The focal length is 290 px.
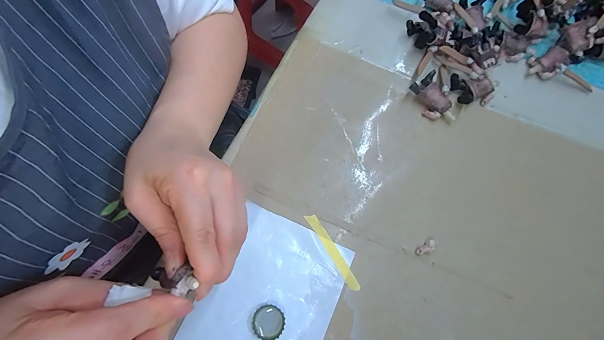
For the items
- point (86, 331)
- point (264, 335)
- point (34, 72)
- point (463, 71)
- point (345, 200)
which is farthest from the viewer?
point (463, 71)

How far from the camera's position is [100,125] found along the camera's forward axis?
0.703 feet

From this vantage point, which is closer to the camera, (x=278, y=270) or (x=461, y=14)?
(x=278, y=270)

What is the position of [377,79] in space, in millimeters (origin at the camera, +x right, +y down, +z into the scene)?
(91, -109, 350)

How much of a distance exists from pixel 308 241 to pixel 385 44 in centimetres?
26.2

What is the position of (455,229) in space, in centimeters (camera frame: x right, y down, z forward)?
(15.5, 6.0, 29.4)

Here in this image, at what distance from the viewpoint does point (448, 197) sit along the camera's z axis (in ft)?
1.00

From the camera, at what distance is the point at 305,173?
311mm

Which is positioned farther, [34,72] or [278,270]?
[278,270]

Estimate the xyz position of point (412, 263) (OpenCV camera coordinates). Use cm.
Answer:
(10.8, 9.1, 28.5)

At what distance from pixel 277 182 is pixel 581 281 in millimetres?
309

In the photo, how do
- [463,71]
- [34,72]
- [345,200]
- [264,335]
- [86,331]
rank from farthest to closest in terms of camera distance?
[463,71] → [345,200] → [264,335] → [34,72] → [86,331]

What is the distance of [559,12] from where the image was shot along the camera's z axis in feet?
1.14

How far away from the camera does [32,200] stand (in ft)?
0.59

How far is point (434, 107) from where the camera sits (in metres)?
0.33

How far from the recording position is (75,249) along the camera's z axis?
0.24 meters

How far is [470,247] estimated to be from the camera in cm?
28.9

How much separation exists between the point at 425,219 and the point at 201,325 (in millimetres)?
236

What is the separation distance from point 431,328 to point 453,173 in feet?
0.51

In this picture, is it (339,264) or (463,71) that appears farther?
(463,71)

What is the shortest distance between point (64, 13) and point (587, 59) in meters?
0.53

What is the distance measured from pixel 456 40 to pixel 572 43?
5.40 inches

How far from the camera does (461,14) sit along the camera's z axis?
36.2 centimetres
